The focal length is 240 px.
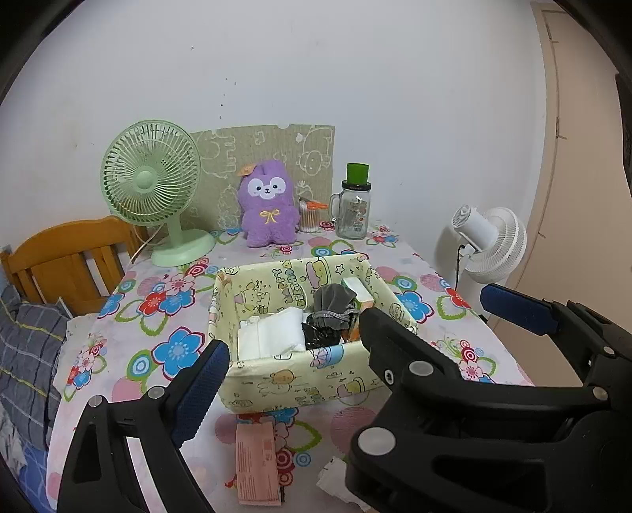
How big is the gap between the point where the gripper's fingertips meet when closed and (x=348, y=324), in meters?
0.17

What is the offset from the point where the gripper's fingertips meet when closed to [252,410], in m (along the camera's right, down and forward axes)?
(-0.068, 0.105, 0.088)

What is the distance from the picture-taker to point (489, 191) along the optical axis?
0.78m

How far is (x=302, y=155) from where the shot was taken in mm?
598

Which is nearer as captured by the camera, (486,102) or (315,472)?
(315,472)

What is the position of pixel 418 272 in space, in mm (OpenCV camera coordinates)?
(210, -7, 484)

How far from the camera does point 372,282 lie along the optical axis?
29.3 cm

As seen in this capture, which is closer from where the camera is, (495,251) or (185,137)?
(185,137)

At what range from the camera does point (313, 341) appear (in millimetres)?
267

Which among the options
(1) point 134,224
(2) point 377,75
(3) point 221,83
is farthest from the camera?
(2) point 377,75

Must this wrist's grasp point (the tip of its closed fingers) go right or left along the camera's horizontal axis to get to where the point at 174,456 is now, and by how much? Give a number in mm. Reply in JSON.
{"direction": "left", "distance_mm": 39}

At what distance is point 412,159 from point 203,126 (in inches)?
24.19

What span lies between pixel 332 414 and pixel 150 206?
1.496 feet

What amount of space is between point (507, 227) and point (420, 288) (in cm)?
49.9

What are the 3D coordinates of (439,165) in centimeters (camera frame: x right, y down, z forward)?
(40.9, -37.5, 68.8)

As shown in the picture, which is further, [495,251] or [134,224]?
[495,251]

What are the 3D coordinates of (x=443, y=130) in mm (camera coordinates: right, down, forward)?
(412, -482, 619)

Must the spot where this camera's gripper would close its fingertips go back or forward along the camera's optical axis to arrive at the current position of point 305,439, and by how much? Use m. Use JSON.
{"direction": "forward", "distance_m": 0.078}

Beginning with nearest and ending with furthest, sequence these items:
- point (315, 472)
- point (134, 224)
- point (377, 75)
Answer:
point (315, 472), point (134, 224), point (377, 75)

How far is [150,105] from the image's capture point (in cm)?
39.9

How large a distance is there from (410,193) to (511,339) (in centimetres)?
105.7

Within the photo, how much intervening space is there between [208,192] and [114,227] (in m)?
0.31

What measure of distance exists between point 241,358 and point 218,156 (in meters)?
0.53

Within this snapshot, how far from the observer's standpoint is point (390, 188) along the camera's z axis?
0.70 meters

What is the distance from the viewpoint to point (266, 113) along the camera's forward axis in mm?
511

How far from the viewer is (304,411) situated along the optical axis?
23.7cm

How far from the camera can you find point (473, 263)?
0.71m
